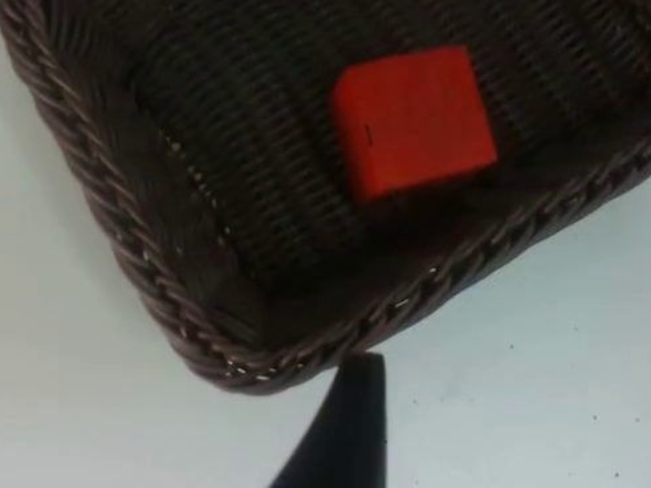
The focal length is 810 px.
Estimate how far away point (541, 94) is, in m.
0.380
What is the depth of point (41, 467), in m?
0.332
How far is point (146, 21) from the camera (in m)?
0.350
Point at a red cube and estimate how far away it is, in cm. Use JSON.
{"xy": [410, 110], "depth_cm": 31.1}
